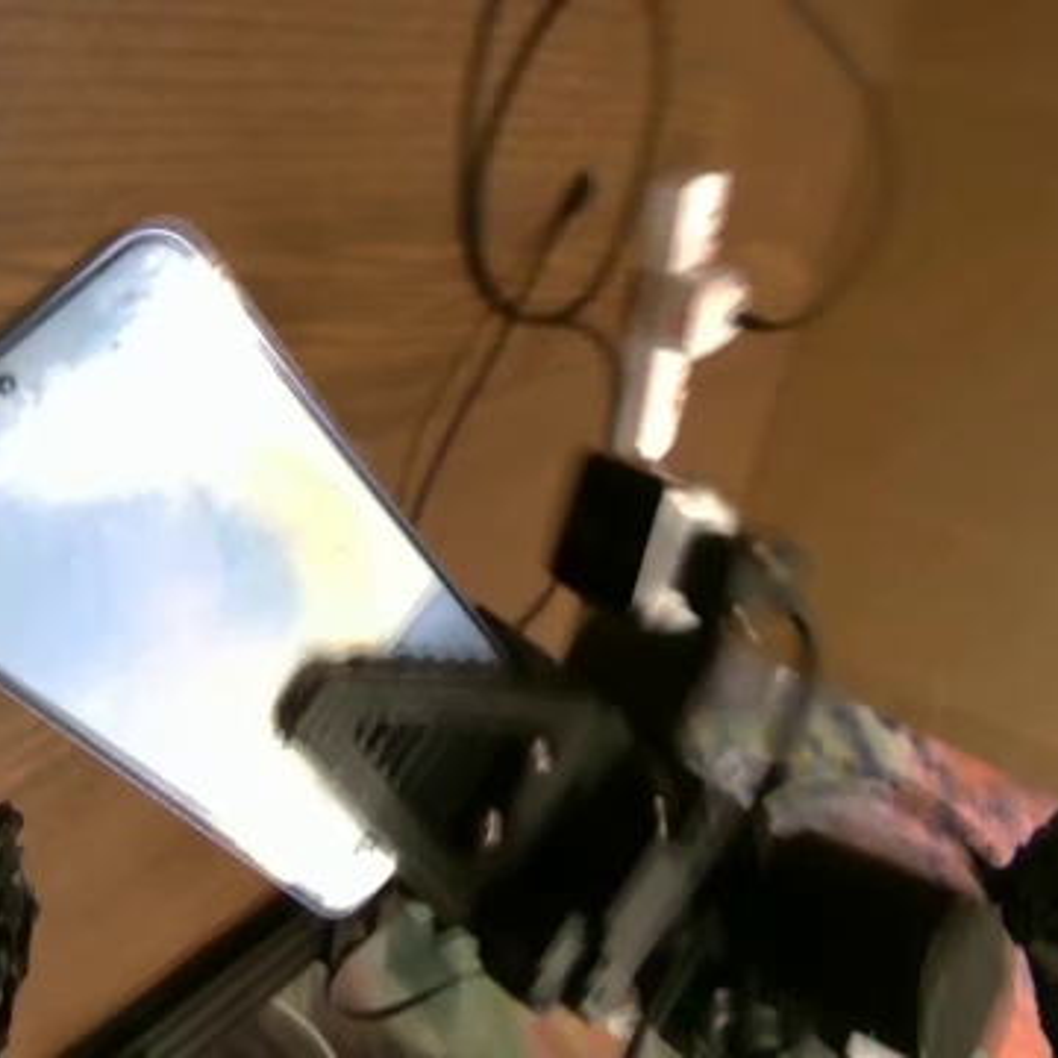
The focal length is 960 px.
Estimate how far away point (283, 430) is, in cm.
18.1
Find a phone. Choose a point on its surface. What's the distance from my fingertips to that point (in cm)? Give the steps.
Where the fingertips would meet: at (486, 868), depth ≈ 9.5 cm
Phone: at (119, 518), depth ≈ 16.5 cm
Ahead = object depth - fingertip depth = 16.5 - 9.5 = 7.0 cm
Right of the fingertips ≈ -6.4 cm
Down from the fingertips ≈ -3.6 cm
Straight-line distance = √(ahead² + right² + down²) = √(7.0² + (-6.4)² + (-3.6)²) = 10.1 cm
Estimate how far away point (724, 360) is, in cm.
81.4
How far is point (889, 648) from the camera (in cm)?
100.8
